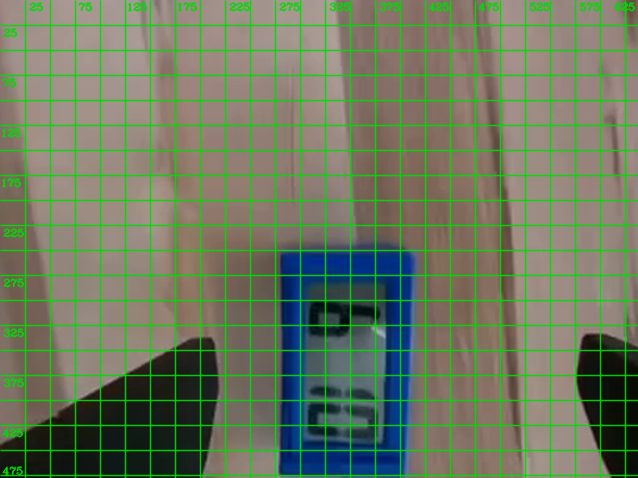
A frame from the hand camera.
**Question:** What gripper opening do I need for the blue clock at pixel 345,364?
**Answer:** 1.4 inches.

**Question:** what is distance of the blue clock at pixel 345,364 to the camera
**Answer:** 6.6 inches.

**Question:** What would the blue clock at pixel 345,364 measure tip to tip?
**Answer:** 2.5 inches.

